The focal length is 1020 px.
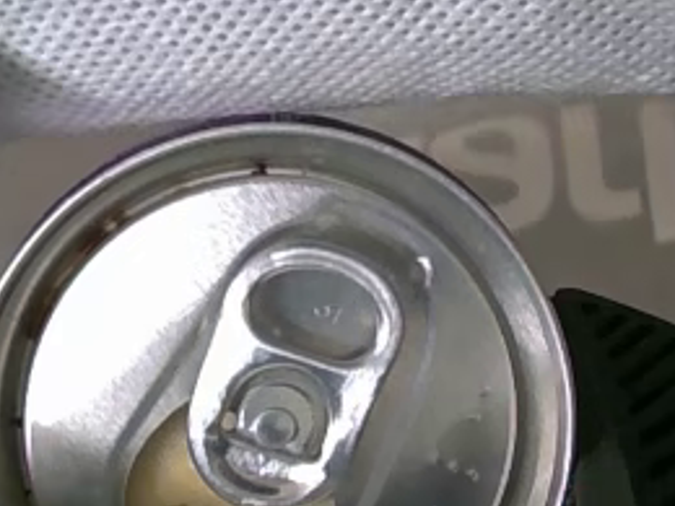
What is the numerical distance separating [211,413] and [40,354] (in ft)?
0.055

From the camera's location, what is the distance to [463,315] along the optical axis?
92 mm

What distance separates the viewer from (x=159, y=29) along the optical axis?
0.083m

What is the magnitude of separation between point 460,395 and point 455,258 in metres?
0.012

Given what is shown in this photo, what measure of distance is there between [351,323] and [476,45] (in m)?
0.026

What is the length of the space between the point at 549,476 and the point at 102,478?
40 millimetres

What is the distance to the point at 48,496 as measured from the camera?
0.091m

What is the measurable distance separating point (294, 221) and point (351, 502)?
2.5 centimetres

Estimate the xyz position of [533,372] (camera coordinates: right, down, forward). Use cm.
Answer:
(1.8, 1.1, 9.2)

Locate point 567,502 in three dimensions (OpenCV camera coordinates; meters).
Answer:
(0.021, 0.022, 0.090)

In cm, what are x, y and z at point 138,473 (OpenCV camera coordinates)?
(-1.8, 2.0, 9.1)

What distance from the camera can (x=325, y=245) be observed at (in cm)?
9.0

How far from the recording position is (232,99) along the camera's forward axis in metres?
0.089

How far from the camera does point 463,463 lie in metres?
0.091

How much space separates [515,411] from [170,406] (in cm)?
3.1

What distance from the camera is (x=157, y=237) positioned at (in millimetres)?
91

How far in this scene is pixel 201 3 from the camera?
0.081 m

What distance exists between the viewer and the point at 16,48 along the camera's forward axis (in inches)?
3.34
